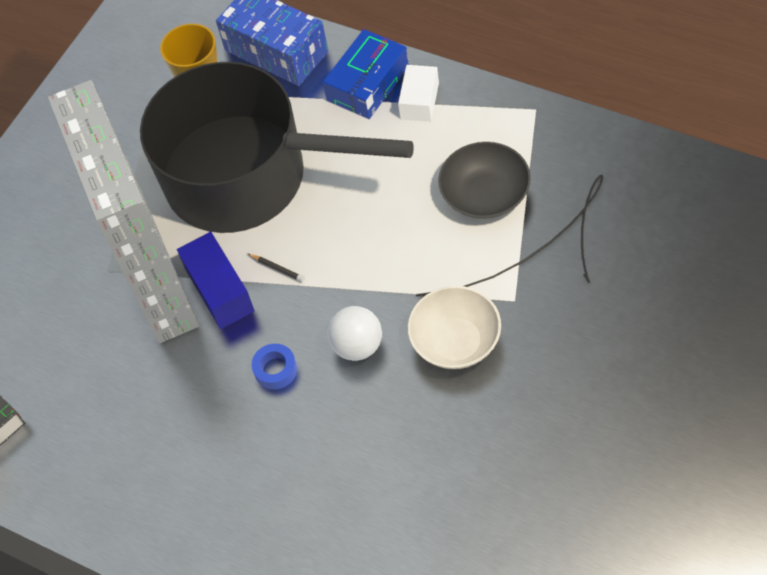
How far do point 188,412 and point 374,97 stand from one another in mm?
506

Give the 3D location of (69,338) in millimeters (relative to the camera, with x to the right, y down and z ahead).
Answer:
(-404, 65, 1769)

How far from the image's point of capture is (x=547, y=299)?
67.92 inches

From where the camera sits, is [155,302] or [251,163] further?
[251,163]

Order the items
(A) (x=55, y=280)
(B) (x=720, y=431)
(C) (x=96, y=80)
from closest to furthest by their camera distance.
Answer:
(B) (x=720, y=431), (A) (x=55, y=280), (C) (x=96, y=80)

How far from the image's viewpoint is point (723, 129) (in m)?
2.61

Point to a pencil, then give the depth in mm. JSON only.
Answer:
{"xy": [279, 268], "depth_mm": 1779}

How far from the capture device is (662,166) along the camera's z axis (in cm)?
181.0

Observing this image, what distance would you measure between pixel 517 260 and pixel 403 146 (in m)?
0.21

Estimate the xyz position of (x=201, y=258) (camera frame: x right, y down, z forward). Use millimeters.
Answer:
(-232, -37, 1747)

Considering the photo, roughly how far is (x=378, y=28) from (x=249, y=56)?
2.991ft

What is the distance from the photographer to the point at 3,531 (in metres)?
1.25

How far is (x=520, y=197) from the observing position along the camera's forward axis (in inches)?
70.10

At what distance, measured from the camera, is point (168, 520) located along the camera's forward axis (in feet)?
5.33

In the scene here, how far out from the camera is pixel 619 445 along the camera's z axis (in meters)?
1.61

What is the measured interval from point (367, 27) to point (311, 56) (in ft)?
3.05

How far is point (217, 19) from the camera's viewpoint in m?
1.93

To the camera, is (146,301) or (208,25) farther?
(208,25)
